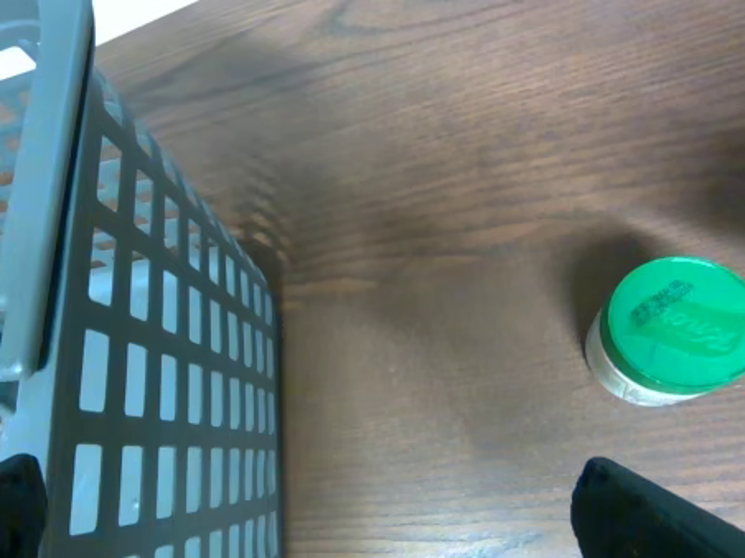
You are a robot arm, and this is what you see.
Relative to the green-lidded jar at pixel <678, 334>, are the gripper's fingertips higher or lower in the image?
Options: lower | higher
lower
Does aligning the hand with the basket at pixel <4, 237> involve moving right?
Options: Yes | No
No
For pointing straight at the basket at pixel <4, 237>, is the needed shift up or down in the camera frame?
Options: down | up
up
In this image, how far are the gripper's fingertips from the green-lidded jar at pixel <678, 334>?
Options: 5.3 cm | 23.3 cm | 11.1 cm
23.3 cm
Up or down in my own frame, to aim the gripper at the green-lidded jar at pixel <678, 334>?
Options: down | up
down
